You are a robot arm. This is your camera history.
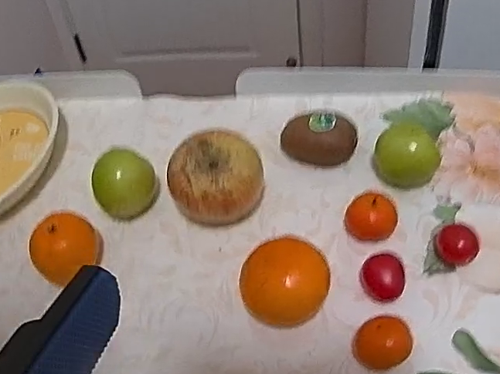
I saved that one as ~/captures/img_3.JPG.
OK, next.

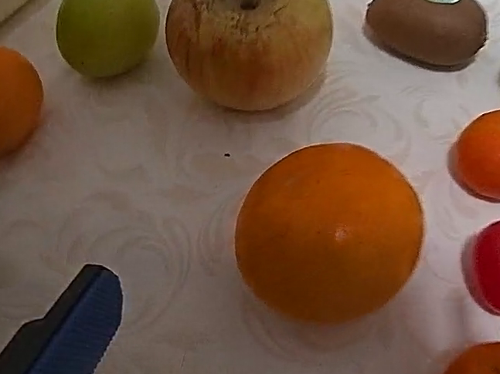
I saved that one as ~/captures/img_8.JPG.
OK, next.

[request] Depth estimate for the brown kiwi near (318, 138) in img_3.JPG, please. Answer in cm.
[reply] 38.7 cm
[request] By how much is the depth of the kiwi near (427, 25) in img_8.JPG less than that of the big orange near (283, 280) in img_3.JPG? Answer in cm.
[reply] 5.1 cm
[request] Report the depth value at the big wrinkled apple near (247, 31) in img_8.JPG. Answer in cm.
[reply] 17.7 cm
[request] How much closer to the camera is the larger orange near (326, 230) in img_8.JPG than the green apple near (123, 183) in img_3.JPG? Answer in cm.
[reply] 21.9 cm
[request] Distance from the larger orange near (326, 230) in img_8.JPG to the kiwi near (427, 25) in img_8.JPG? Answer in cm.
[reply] 13.8 cm
